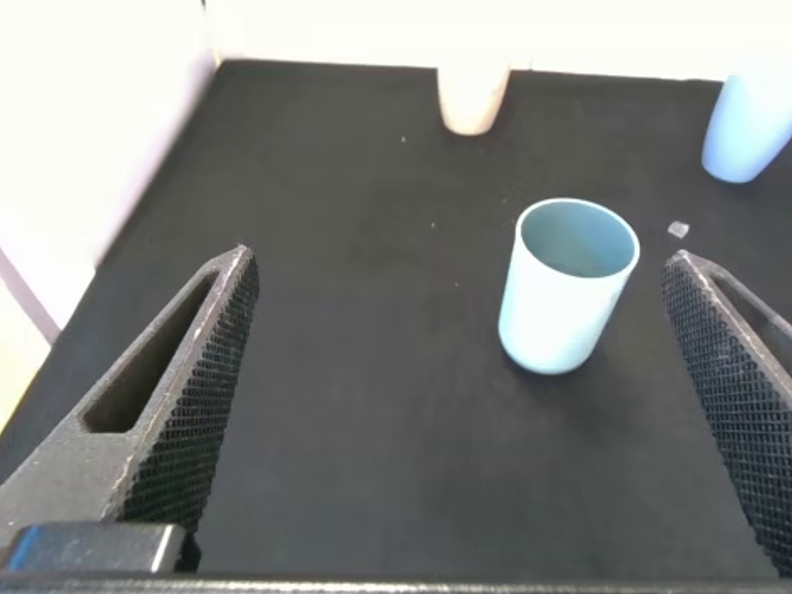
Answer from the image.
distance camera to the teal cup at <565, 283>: 294 millimetres
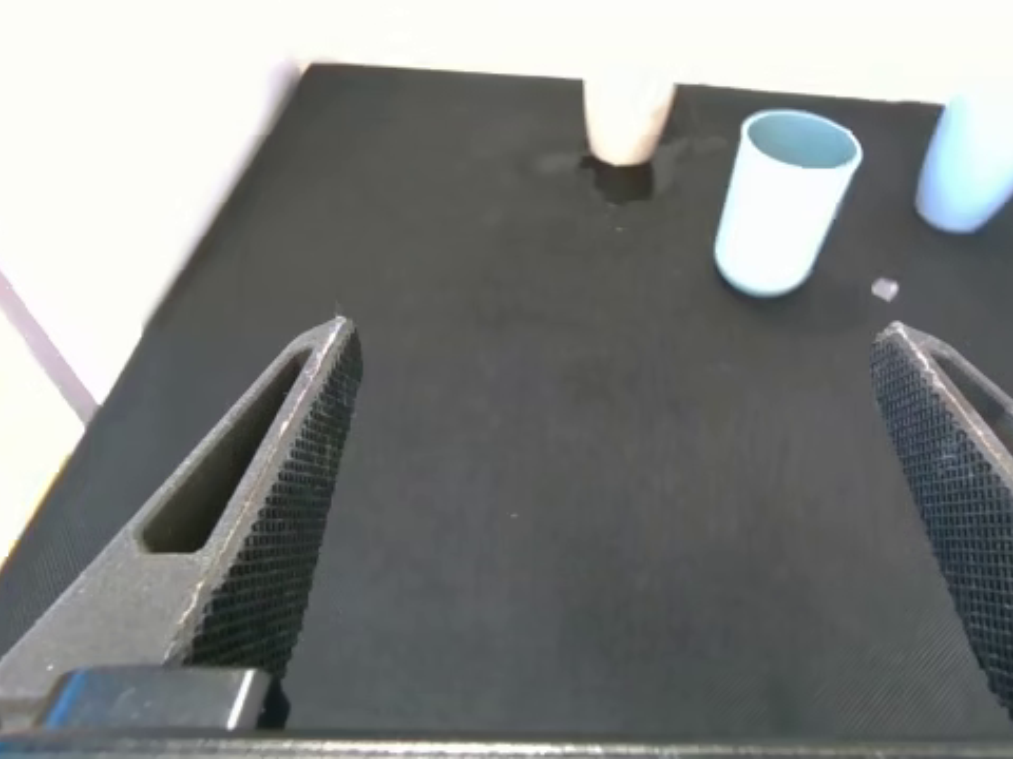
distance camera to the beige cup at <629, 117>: 526 millimetres
